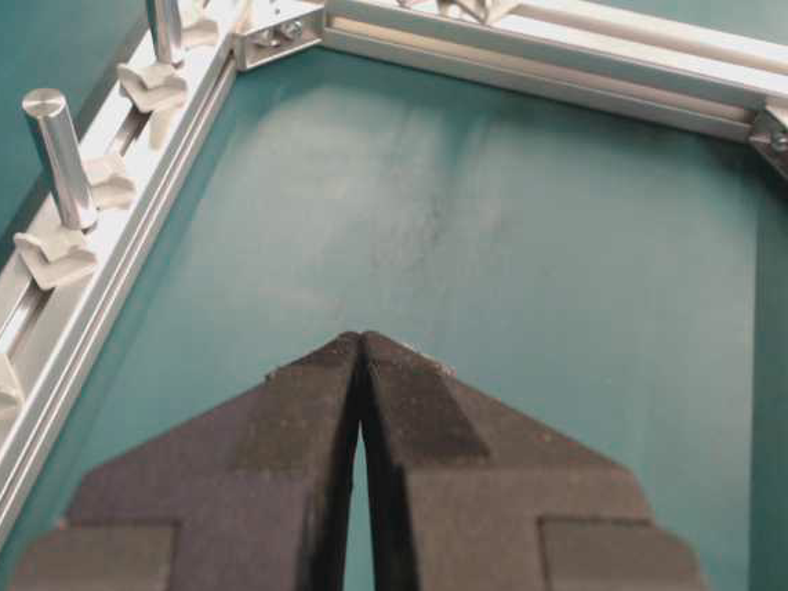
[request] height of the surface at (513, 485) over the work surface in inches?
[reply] 7.5 in
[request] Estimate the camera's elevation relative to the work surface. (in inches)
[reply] 10.0 in
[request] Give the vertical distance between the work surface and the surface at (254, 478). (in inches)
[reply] 7.4 in
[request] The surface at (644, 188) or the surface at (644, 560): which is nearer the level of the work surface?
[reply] the surface at (644, 188)
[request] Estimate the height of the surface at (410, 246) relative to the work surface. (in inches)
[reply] 0.0 in
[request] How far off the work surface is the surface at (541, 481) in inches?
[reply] 7.5 in
